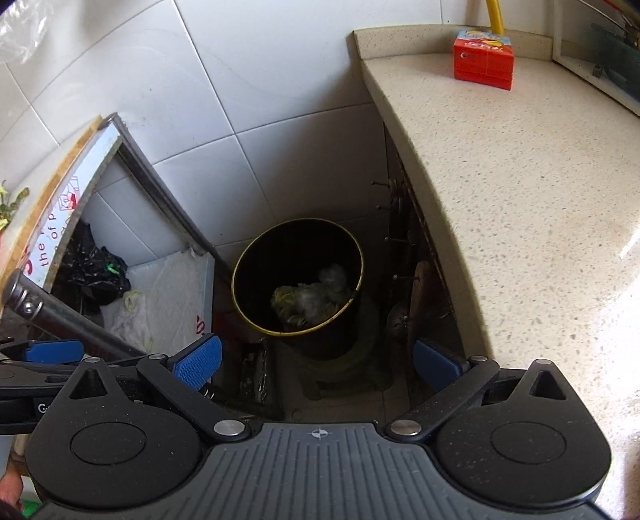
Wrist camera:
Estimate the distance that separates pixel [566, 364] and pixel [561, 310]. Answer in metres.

0.027 metres

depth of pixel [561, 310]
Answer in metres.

0.107 metres

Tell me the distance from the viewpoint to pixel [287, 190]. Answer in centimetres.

51.6 centimetres

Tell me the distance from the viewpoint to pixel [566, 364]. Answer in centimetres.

9.4 centimetres

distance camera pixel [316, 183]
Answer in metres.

0.507 metres

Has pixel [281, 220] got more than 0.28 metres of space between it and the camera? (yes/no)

yes

